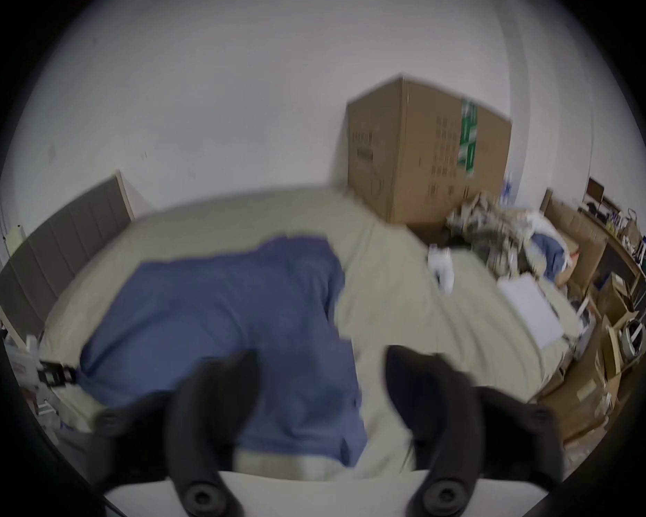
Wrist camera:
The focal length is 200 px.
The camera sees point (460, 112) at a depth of 40.1 cm.
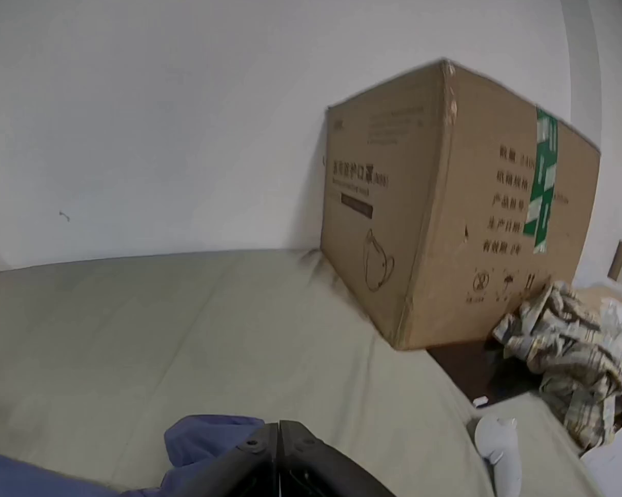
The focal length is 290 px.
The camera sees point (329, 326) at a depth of 55.5 cm.
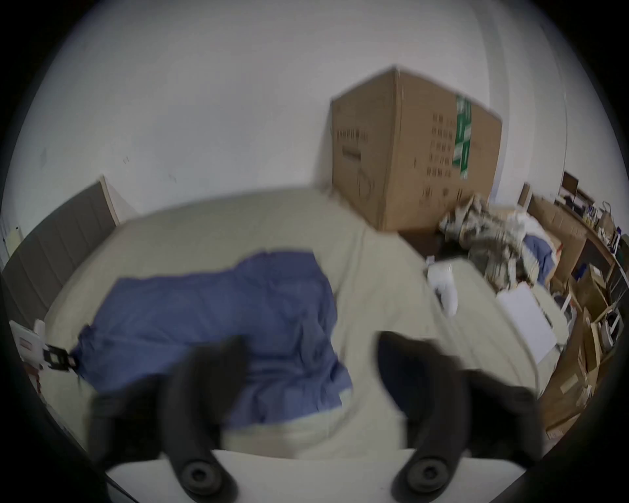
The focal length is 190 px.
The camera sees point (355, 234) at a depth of 53.1 cm.
